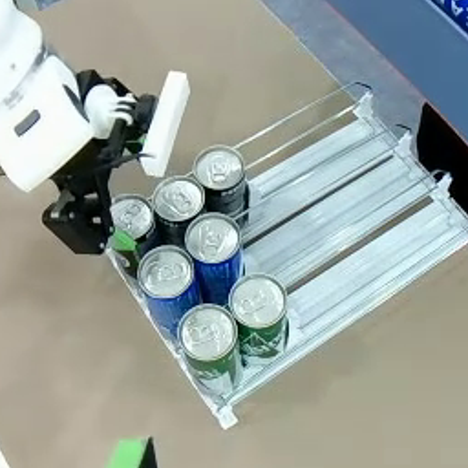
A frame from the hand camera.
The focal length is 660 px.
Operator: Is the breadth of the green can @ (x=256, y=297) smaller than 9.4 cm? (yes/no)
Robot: yes
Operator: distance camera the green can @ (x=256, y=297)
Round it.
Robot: 58 cm
